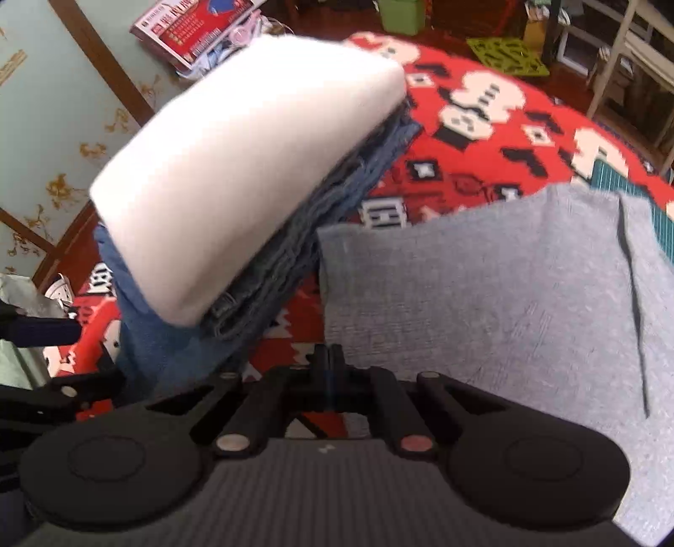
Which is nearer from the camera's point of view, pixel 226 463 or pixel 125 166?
pixel 226 463

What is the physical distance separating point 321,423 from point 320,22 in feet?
6.468

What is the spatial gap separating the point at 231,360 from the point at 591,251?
25.1cm

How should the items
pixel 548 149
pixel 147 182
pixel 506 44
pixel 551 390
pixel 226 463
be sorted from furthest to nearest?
pixel 506 44 > pixel 548 149 > pixel 147 182 > pixel 551 390 > pixel 226 463

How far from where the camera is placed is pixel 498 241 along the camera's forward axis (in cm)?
18.1

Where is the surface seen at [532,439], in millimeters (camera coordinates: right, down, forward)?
(43, 34, 48)

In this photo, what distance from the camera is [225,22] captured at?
0.888 m

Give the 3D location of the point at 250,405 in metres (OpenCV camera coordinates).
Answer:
(-0.018, 0.031, 0.069)

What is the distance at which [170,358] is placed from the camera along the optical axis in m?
0.177

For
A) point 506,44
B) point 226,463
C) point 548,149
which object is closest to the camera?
point 226,463

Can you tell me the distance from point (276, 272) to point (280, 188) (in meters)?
0.049

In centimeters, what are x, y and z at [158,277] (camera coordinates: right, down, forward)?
(-8.4, 0.1, 14.1)

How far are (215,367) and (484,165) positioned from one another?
0.775ft

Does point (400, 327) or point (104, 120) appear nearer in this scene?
point (400, 327)

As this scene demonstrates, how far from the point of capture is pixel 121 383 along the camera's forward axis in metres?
0.178

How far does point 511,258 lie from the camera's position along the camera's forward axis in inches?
6.89

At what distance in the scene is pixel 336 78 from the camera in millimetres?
162

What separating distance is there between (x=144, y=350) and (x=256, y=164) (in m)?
0.140

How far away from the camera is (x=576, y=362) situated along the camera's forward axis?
13.8cm

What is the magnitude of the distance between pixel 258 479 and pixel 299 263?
154mm

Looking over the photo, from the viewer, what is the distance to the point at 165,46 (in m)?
0.802

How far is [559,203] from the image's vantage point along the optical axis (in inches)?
7.14

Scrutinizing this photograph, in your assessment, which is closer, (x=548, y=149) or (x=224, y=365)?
(x=224, y=365)
